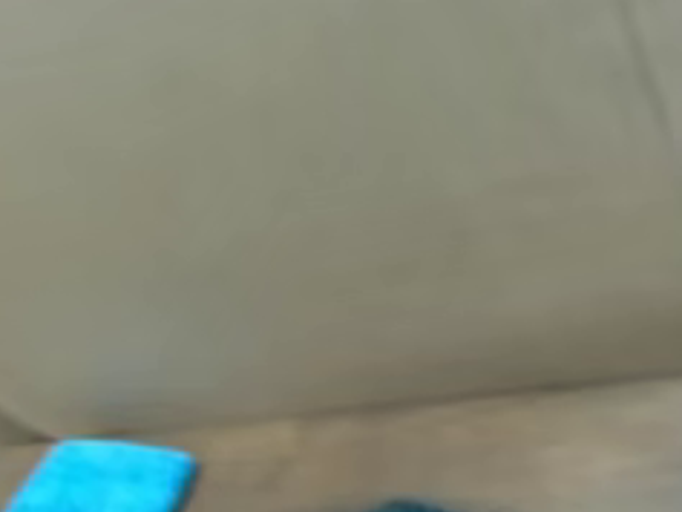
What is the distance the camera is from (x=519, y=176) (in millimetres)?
635

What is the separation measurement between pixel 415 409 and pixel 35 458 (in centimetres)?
54.2

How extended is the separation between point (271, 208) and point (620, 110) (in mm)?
267

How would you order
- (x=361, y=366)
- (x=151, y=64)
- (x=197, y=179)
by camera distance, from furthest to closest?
(x=361, y=366), (x=197, y=179), (x=151, y=64)

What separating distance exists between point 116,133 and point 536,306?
0.34 metres

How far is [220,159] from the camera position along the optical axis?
2.266ft

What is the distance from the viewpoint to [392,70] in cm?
59.4

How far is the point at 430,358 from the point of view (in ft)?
2.66

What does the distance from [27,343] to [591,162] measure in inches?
24.71

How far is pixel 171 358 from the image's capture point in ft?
3.01

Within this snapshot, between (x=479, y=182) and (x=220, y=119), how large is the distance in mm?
185

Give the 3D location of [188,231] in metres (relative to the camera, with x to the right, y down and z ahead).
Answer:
(-0.125, -0.019, 0.761)

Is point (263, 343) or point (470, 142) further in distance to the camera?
point (263, 343)

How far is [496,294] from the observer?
72.9cm

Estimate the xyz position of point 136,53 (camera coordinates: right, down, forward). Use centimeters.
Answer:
(-13.8, -13.6, 63.2)

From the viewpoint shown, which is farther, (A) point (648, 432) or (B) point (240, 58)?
(A) point (648, 432)

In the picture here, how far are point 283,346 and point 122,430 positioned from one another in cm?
32.0

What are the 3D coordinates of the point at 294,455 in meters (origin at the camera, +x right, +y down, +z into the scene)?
(-0.046, 0.198, 0.910)

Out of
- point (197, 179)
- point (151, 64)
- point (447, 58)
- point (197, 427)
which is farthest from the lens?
point (197, 427)

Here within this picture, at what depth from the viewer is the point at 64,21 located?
62.5 centimetres

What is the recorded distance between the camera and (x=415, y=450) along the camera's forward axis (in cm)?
83.5

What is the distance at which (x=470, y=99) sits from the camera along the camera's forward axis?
59.8 cm

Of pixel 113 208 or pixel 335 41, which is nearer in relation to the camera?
pixel 335 41
